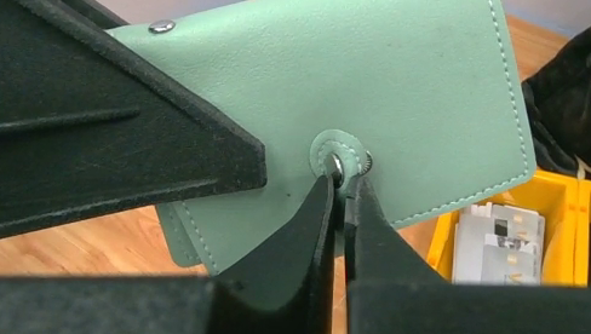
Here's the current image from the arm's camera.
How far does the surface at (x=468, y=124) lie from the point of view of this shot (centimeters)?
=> The depth is 14.2 centimeters.
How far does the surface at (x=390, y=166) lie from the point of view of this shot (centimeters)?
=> The depth is 14.5 centimeters.
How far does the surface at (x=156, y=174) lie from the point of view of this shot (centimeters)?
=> The depth is 13.5 centimeters.
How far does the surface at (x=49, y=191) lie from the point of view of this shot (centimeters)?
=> The depth is 13.2 centimeters.
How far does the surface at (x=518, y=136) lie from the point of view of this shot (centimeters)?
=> The depth is 14.4 centimeters.
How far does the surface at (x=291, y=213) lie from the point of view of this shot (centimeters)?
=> The depth is 14.7 centimeters.
